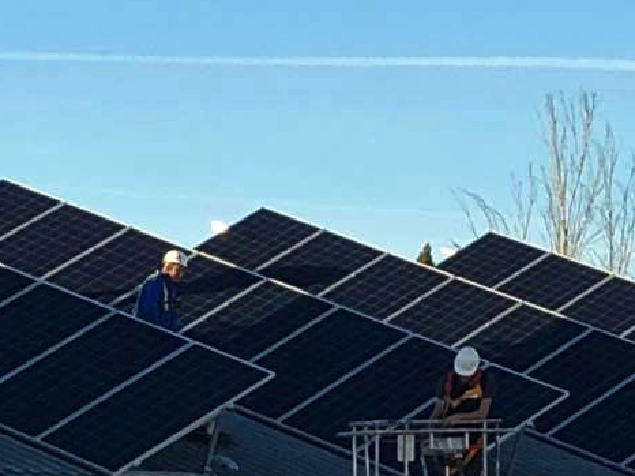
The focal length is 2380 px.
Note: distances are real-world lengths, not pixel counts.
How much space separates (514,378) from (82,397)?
6628 millimetres

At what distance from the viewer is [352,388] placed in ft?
82.5

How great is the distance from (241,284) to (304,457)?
4.37m

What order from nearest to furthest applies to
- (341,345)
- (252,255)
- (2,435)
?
1. (2,435)
2. (341,345)
3. (252,255)

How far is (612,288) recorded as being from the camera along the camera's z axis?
110 feet

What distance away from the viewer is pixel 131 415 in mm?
21673

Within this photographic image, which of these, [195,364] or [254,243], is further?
[254,243]

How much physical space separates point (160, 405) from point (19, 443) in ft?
4.39

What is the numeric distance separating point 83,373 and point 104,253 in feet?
21.6

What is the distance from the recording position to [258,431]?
991 inches

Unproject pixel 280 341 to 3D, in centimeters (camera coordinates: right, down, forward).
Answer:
(-41, 115, 2630)

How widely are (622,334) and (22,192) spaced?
8.21 metres

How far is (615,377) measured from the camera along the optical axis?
91.3ft

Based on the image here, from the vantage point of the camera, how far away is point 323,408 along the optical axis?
24.8 m

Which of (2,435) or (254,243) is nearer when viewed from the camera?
(2,435)

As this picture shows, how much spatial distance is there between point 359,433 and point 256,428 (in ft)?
13.0

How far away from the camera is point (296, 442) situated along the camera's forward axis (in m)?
25.0

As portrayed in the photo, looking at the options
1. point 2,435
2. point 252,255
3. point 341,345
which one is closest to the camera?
point 2,435

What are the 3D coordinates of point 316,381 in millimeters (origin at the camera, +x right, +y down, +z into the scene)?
(-7, 1529, 25402)

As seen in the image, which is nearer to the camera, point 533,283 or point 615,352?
point 615,352

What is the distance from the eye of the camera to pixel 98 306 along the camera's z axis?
77.1ft

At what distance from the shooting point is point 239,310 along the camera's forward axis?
27291 mm

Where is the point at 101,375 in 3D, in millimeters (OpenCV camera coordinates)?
(-2028, 1292, 22289)
